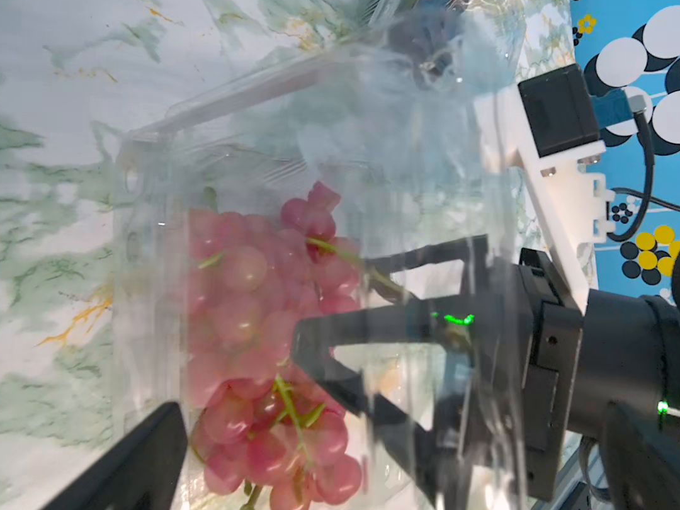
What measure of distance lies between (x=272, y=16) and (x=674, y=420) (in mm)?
275

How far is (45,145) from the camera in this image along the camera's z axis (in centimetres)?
18.5

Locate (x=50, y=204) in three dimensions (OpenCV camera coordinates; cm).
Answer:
(-11.8, -2.1, 18.8)

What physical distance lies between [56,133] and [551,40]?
0.637 m

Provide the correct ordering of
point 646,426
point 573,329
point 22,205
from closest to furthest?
point 646,426
point 573,329
point 22,205

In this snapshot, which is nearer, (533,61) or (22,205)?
(22,205)

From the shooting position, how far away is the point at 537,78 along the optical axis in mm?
157

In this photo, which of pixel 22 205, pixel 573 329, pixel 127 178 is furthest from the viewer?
pixel 127 178

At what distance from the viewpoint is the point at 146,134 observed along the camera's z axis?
21.0cm

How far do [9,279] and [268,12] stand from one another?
0.185m

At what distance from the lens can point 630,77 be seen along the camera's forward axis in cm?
64.4

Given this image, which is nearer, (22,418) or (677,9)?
(22,418)

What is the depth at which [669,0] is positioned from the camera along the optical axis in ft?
1.934

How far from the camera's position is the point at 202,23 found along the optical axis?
226 mm

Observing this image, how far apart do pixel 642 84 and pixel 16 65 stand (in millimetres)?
810

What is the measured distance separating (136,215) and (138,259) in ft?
0.063

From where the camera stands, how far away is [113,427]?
0.681 ft

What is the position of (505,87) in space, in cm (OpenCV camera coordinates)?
(6.8, -6.4, 15.8)

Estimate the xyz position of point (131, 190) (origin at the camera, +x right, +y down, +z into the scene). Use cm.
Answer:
(-9.6, -3.0, 20.8)

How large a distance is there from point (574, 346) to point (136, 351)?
0.184m

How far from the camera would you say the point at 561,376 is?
138mm

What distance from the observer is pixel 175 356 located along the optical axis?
0.224m

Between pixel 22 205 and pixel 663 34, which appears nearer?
pixel 22 205
